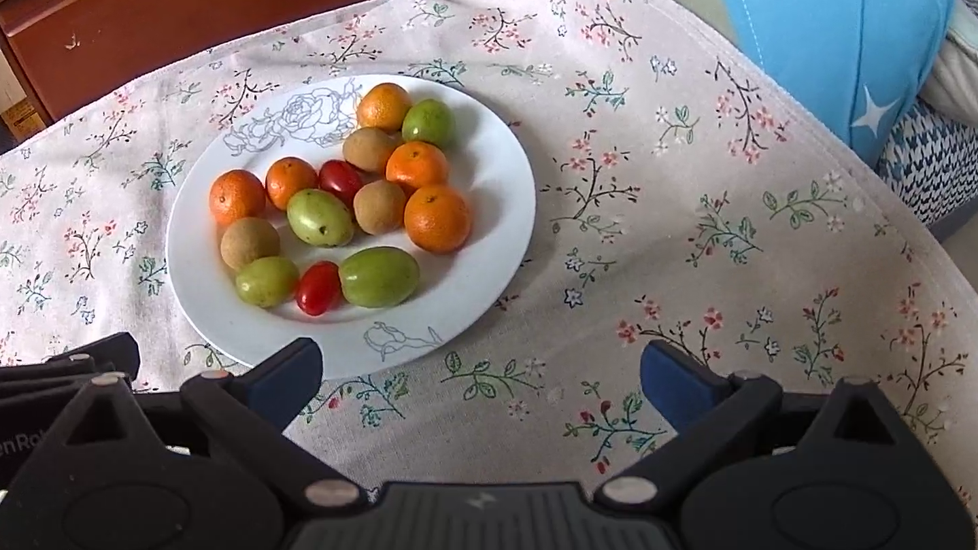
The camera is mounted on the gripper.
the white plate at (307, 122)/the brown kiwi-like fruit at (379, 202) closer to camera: brown kiwi-like fruit
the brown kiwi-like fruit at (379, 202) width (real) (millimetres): 27
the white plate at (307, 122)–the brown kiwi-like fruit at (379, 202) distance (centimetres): 10.3
